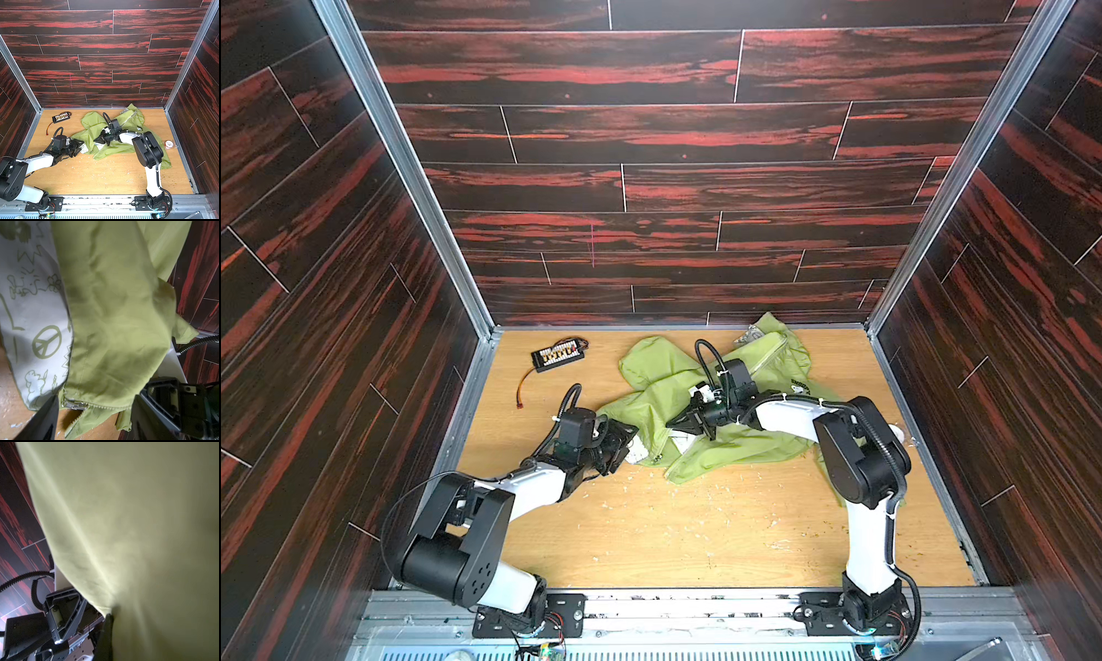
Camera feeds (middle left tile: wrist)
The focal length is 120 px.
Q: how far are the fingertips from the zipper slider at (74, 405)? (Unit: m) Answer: around 0.078 m
